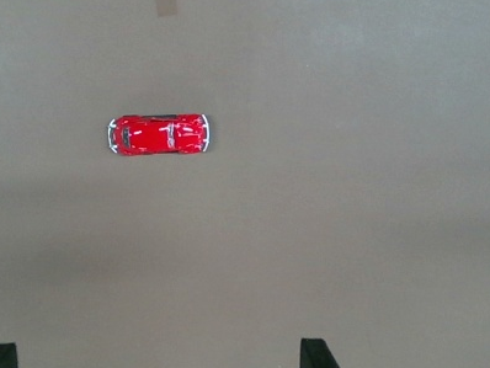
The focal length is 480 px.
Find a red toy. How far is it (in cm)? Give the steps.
Pixel: (156, 133)
Opposite edges: (108, 135), (209, 135)
Span in pixels = 209 - 108 = 101 px
Physical span ≈ 11.8 cm
Distance from the camera = focal length × physical span / span in pixels = 480 × 11.8 / 101 = 56.1 cm
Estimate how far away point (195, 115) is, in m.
0.546
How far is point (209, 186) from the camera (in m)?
0.578
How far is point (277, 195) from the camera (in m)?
0.577
